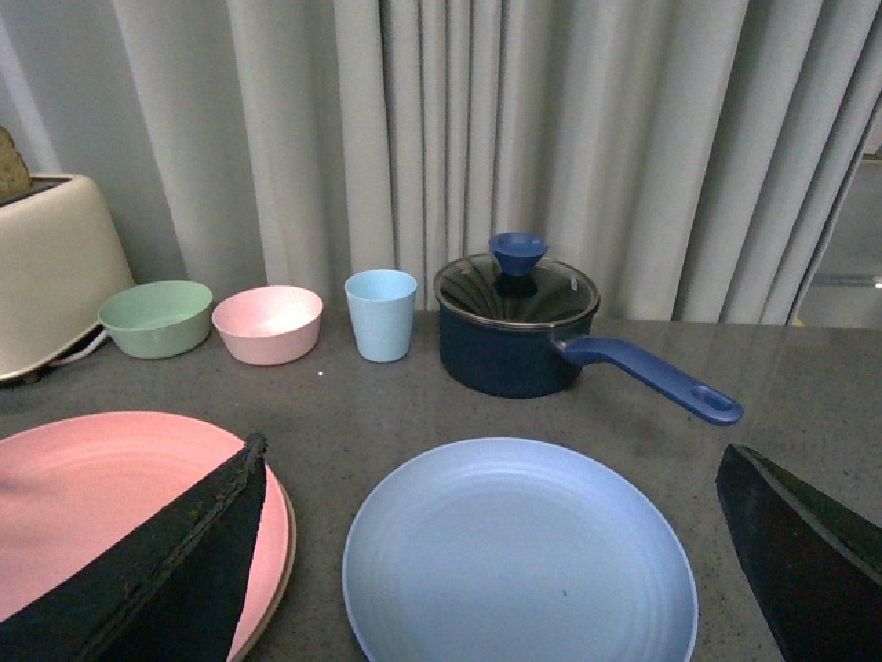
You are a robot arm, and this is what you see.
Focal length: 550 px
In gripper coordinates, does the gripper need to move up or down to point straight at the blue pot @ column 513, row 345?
Down.
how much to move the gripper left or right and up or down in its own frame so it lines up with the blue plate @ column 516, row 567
43 mm right / 254 mm down.
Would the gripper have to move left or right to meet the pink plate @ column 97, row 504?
Left.
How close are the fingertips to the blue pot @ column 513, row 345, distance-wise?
~415 mm.
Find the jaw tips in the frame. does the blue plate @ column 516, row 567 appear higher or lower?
Lower.
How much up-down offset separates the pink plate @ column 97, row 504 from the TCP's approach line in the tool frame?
247 mm down.
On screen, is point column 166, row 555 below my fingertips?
Yes.
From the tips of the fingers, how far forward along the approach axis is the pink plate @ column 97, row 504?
~218 mm.
